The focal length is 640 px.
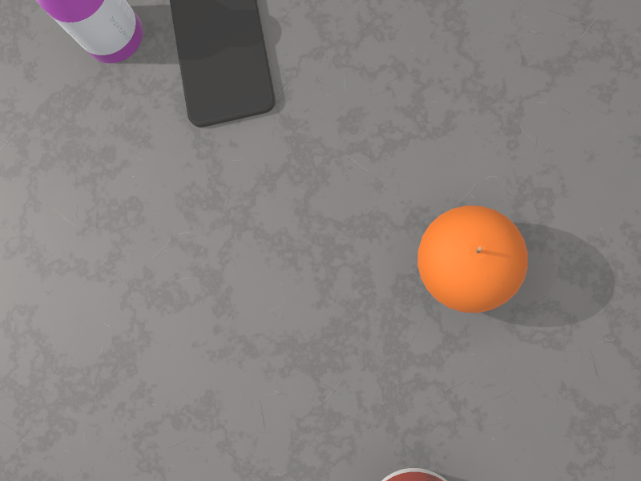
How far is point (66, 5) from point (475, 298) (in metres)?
0.34

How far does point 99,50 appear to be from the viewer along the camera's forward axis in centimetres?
50.2

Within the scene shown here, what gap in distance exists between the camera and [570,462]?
43.2 cm

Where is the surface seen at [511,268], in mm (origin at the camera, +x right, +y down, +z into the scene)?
(120, 17, 400)

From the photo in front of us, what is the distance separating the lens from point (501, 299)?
0.41 meters

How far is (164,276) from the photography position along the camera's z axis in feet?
1.60

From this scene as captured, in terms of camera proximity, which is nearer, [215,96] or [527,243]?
[527,243]

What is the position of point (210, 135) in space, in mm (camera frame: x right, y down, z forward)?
(-87, -83, 504)

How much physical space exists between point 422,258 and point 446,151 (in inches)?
4.03

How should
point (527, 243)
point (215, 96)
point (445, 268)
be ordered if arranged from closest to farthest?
point (445, 268) < point (527, 243) < point (215, 96)

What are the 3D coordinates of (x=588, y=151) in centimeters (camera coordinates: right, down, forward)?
(19.7, -6.6, 46.8)

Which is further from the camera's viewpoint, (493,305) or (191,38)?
(191,38)

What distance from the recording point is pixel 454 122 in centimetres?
48.3

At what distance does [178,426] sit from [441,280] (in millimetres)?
221

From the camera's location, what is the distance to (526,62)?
0.48 meters

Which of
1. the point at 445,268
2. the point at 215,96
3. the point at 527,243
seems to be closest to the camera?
the point at 445,268

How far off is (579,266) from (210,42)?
33.0 centimetres

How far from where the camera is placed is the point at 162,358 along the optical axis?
1.567 ft

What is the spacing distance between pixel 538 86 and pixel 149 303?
0.34 m

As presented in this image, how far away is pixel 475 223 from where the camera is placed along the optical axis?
0.41m

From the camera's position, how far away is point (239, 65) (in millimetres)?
503

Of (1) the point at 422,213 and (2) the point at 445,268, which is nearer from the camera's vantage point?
(2) the point at 445,268

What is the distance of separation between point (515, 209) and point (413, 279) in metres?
0.09
